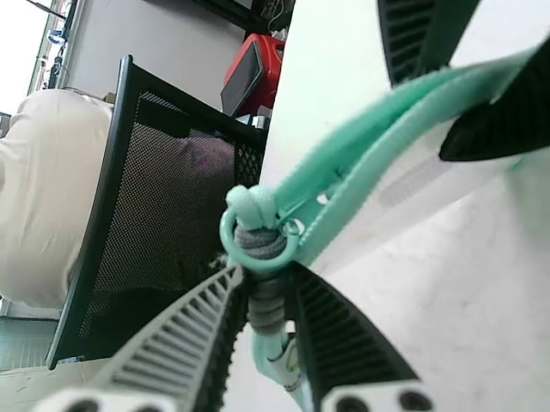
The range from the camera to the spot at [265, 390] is 14.5 in.
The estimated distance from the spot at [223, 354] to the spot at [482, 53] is 10.3 in.
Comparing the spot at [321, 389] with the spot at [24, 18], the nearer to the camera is the spot at [321, 389].
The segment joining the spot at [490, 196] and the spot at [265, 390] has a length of 10.3 in.
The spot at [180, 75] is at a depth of 85.0 in.
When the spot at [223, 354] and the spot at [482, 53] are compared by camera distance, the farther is the spot at [482, 53].
